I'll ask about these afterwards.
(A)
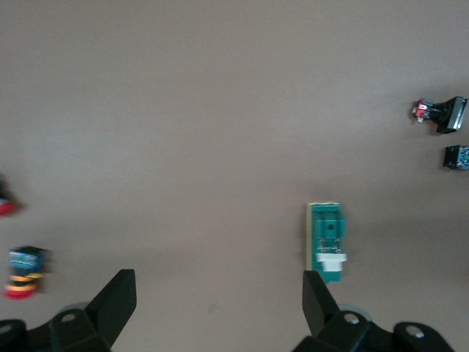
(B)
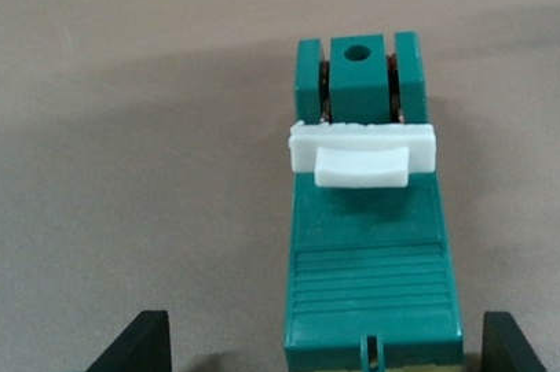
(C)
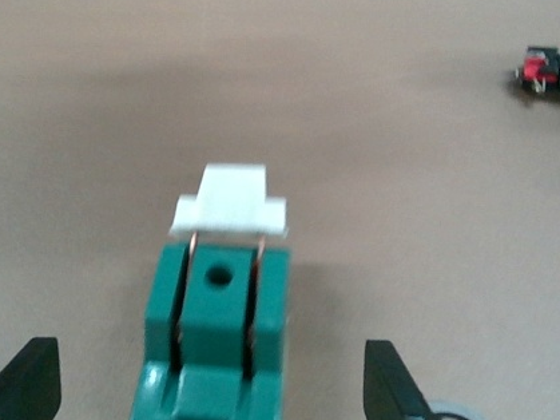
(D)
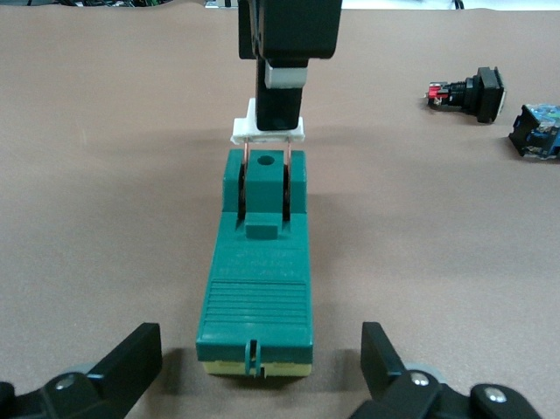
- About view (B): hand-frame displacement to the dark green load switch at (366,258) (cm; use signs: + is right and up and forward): (1.2, 3.3, -2.1)
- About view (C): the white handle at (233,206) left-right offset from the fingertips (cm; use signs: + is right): 0.6
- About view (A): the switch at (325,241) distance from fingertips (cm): 28.4
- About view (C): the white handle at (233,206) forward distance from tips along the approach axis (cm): 2.3
